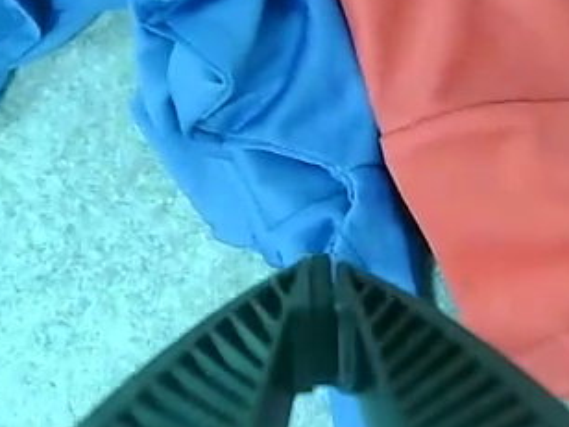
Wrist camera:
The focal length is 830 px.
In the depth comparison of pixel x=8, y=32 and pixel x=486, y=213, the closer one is pixel x=486, y=213.
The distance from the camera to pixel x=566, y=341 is 24.2 centimeters.
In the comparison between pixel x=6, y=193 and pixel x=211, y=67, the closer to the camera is pixel x=211, y=67.
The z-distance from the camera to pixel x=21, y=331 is 35.3 centimeters.
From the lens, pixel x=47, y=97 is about 35.1 centimeters away.
